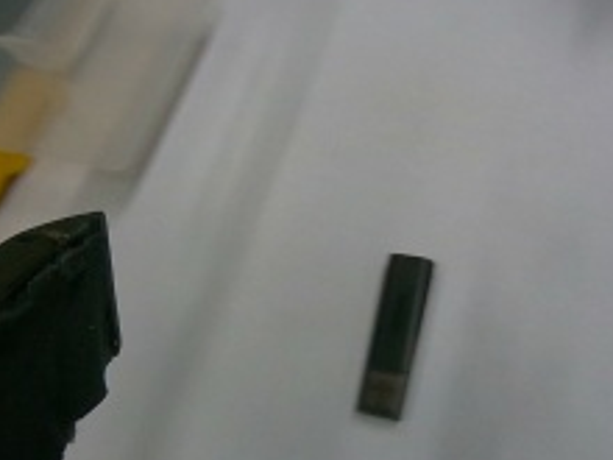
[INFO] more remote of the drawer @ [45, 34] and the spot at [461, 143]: The spot at [461, 143]
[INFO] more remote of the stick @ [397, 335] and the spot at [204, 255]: The spot at [204, 255]
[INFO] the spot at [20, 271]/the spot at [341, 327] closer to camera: The spot at [20, 271]
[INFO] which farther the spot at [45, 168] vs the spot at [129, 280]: The spot at [45, 168]
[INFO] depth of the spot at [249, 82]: 30.4 centimetres
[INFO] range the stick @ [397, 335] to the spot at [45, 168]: 19.6 centimetres
